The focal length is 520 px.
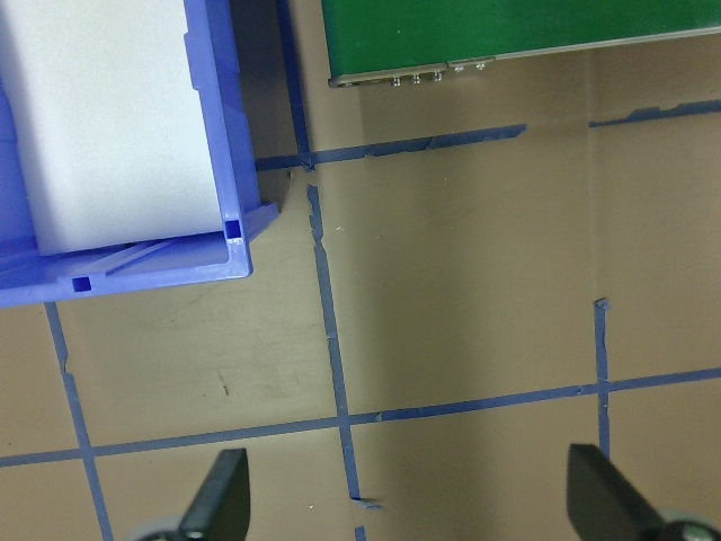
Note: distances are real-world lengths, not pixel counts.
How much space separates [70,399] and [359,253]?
29.6cm

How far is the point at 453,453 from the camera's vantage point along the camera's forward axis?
486mm

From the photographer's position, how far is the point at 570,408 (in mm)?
477

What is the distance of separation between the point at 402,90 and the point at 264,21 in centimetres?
12.1

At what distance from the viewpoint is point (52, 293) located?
30.9cm

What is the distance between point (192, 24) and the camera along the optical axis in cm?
28.1

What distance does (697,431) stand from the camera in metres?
0.48

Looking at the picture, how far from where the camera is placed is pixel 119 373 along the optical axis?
18.44 inches

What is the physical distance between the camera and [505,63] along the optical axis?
415 mm

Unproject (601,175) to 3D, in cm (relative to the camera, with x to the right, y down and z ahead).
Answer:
(19.7, -8.0, 43.4)

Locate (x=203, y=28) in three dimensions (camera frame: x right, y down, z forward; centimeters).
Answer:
(-8.7, -13.1, 28.2)

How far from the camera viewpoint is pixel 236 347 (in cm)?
46.4

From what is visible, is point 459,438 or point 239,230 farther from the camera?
point 459,438

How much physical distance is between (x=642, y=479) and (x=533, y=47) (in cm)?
40.4

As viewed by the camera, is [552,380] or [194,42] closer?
[194,42]

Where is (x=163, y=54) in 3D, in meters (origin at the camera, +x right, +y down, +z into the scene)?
(-0.148, -0.160, 0.384)

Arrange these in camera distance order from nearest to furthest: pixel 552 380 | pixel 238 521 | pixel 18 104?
pixel 238 521 < pixel 18 104 < pixel 552 380

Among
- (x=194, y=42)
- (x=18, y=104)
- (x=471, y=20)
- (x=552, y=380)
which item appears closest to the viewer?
(x=194, y=42)

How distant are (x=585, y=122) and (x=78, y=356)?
18.90 inches

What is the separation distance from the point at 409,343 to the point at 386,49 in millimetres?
243

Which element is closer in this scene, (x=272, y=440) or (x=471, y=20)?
(x=471, y=20)

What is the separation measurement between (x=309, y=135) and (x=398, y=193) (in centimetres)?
8.7

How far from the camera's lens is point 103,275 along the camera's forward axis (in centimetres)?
30.7
